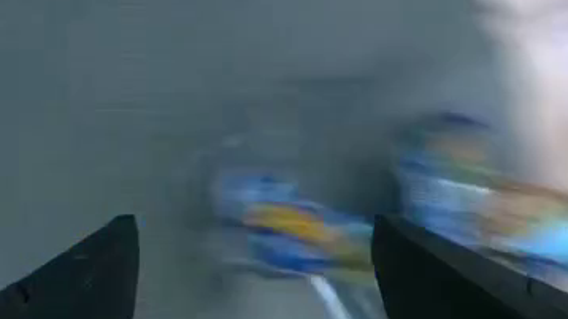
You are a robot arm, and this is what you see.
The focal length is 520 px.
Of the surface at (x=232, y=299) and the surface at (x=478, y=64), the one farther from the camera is the surface at (x=478, y=64).
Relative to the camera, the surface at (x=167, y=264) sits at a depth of 9 inches.
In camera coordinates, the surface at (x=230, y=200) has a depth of 9 inches.
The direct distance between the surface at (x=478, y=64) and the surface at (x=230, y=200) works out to 5 inches.
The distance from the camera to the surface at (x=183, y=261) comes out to 9 inches.
